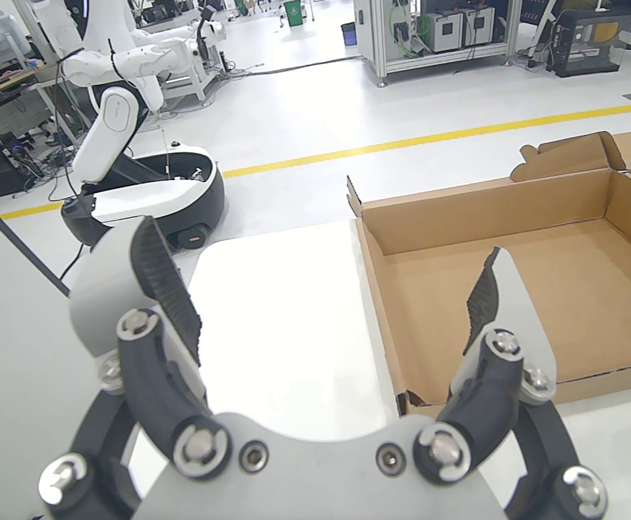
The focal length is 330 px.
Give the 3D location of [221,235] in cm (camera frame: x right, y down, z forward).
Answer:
(-48.6, -12.9, 166.2)

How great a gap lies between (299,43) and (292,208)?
365.9cm

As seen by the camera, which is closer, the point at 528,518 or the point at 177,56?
the point at 528,518

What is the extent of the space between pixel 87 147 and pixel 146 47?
58.8 cm

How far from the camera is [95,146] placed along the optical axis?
131.3cm

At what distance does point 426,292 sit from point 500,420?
30.7 centimetres

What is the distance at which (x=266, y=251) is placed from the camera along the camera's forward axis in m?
0.467

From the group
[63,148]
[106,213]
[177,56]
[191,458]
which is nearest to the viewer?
[191,458]

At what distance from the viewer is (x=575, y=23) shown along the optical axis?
210.9cm

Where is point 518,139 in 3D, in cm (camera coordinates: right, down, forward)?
(118.0, -69.2, 177.3)

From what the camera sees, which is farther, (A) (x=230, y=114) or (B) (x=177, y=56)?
(A) (x=230, y=114)

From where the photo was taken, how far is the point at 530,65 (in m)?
2.512

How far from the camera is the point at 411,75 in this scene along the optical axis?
2692 mm

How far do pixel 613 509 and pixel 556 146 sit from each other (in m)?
0.455

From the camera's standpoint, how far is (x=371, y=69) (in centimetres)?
303.9

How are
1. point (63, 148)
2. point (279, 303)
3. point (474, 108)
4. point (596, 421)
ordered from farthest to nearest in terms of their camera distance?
point (63, 148) > point (474, 108) > point (279, 303) > point (596, 421)

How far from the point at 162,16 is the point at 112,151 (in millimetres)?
2585

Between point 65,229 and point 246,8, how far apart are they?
594.8cm

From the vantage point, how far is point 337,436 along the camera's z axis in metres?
0.291

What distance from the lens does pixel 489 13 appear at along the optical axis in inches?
92.96

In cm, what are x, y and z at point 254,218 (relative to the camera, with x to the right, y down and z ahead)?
(-32.4, -21.8, 170.0)

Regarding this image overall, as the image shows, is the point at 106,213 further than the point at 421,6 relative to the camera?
No

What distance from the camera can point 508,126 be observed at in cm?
189.7
